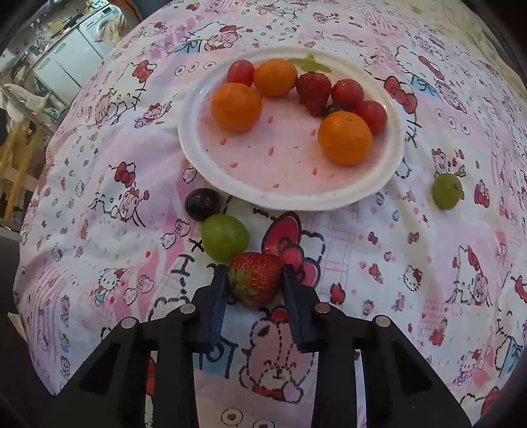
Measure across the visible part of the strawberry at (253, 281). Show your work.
Physical size ≈ 3.2 cm
Edge pixels: (249, 306), (258, 252)
Apparent size = √((258 − 249)² + (306 − 252)²) = 55 px
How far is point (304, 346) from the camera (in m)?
0.064
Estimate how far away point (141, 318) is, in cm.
10.7
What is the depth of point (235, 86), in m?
0.142
